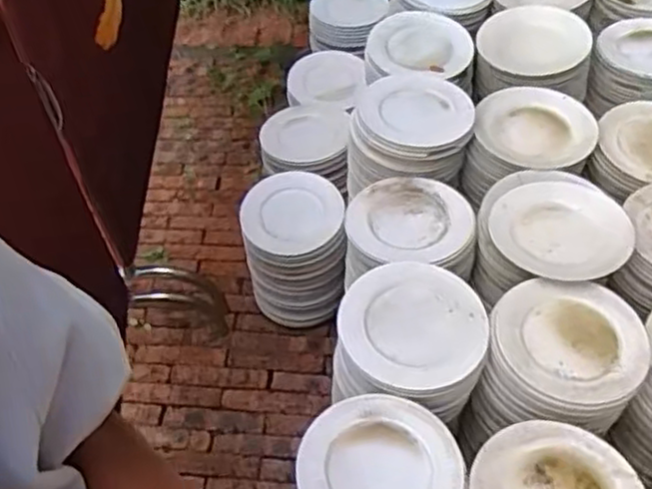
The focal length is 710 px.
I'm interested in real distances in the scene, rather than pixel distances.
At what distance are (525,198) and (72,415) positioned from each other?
1.07 m

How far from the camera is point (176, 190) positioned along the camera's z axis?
1992mm

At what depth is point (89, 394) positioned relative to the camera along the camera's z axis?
13.50 inches

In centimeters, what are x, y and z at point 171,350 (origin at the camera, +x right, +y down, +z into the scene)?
(-36.7, 25.2, 166.1)

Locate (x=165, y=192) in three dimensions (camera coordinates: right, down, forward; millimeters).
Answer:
(-458, -149, 1995)

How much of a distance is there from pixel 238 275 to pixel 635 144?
96.6 centimetres

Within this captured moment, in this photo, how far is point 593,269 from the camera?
1.16 metres

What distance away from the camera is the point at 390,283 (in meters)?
1.16

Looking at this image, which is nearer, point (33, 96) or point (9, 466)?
point (9, 466)

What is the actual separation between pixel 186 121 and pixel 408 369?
4.461 ft

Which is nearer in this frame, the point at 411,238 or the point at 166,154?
the point at 411,238

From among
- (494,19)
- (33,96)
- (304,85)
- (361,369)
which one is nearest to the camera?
(33,96)

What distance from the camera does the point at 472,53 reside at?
1.51 m

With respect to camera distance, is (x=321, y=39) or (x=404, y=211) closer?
(x=404, y=211)

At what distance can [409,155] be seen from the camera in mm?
1383

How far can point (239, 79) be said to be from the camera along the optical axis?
2.24m

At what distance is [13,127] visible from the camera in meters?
1.03

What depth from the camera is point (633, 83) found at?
4.924 ft

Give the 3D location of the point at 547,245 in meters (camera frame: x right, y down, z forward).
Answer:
(0.374, 0.003, 1.211)

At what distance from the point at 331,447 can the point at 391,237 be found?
42.7cm

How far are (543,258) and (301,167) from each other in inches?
25.24

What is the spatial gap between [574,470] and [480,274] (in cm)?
41.5

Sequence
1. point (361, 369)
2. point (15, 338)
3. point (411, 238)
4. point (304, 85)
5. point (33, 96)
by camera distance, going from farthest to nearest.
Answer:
point (304, 85)
point (411, 238)
point (361, 369)
point (33, 96)
point (15, 338)
